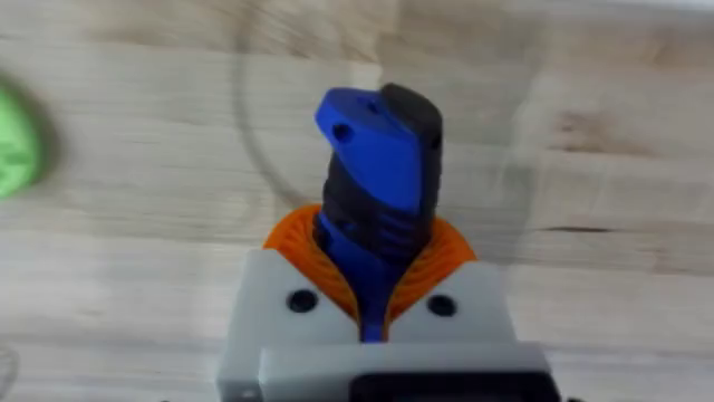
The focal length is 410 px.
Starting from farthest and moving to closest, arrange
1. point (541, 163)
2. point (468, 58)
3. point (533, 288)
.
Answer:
1. point (533, 288)
2. point (541, 163)
3. point (468, 58)

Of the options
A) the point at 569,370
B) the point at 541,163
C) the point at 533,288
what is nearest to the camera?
the point at 541,163

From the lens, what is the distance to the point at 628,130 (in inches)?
10.63

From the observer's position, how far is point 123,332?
0.340m

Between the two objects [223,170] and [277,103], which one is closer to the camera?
[277,103]

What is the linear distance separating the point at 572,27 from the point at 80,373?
0.466m

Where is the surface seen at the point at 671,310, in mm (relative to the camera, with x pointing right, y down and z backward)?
(255, 96, -337)

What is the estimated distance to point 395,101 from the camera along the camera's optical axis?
0.167 metres

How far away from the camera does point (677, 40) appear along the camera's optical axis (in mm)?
245

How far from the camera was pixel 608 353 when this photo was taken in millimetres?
355

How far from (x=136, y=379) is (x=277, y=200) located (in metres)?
0.224

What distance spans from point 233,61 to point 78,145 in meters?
0.123

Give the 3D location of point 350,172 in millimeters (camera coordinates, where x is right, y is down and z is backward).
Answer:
(-5, -9, -169)

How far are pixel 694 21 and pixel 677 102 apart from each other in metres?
0.048

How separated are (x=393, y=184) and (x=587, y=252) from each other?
222 mm

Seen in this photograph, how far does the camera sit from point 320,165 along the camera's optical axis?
0.916 feet

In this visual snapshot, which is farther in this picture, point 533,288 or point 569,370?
point 569,370

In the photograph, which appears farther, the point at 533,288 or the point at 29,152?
the point at 533,288

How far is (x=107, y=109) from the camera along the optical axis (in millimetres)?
261

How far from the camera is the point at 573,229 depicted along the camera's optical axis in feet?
0.994

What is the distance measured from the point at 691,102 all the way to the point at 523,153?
0.108 m

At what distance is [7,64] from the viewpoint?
247mm

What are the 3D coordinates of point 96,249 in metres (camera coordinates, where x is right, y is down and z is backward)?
(-0.200, 0.041, -0.306)
